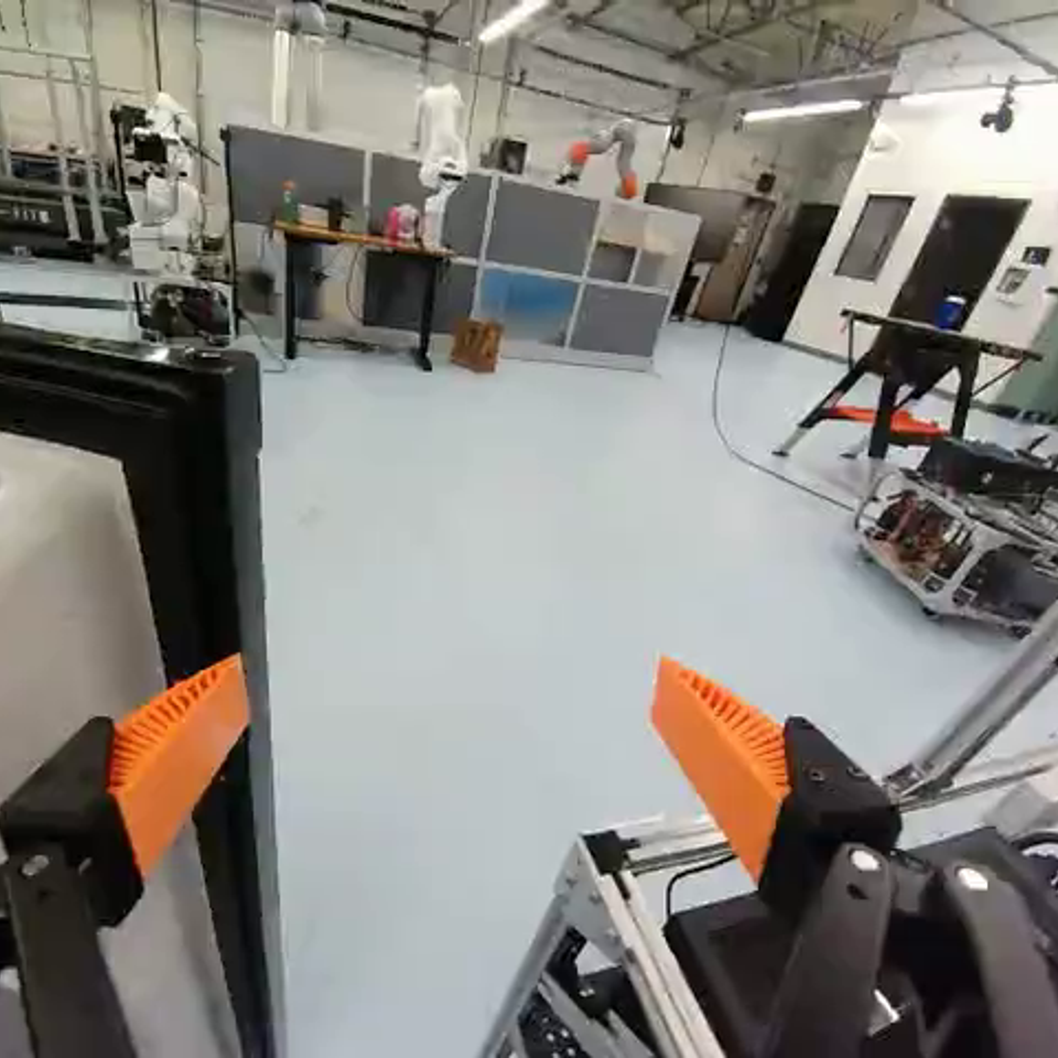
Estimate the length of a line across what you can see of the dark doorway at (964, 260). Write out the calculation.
True span ≈ 78.4 cm
Opposite edges: (926, 241), (993, 274)
Span in the image = sqrt((993 - 926)^2 + (274 - 241)^2) = 75 px
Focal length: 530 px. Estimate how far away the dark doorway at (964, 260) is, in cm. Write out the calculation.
Depth = focal length * true span / span in the image = 530 * 78.4 / 75 = 554.0 cm
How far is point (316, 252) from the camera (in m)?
3.561
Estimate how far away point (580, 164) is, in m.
4.147
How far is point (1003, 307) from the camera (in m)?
5.037
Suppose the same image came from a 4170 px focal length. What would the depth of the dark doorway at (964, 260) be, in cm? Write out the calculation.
Depth = focal length * true span / span in the image = 4170 * 78.4 / 75 = 4359.0 cm
